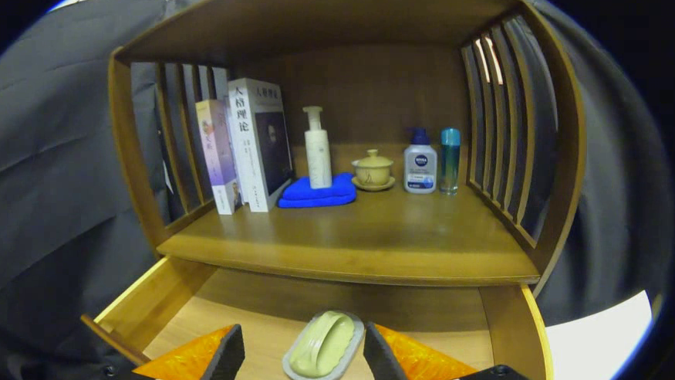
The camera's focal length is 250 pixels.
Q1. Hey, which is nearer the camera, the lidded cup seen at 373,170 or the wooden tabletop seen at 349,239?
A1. The wooden tabletop is closest.

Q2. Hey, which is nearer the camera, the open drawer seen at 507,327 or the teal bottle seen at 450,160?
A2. The open drawer is closest.

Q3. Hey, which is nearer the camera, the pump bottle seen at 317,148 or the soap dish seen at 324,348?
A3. The soap dish is closest.

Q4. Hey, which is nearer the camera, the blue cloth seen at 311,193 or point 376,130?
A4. The blue cloth seen at 311,193 is closest.

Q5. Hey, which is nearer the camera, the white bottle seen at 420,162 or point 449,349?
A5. Point 449,349 is closest.

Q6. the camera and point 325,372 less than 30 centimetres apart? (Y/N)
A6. Y

